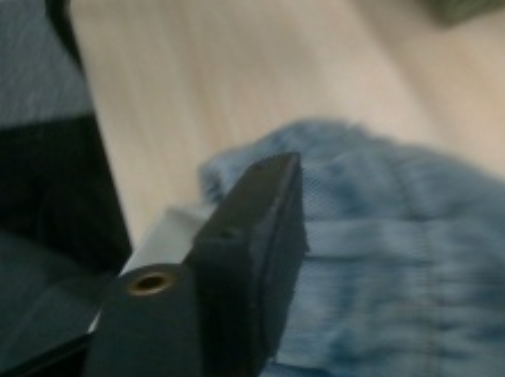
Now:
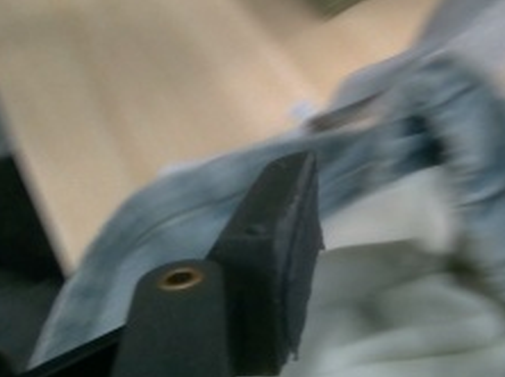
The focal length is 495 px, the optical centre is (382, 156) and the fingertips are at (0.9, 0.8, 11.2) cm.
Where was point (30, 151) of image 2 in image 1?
[109, 120]
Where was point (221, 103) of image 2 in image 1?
[316, 97]
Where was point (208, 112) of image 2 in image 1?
[300, 104]
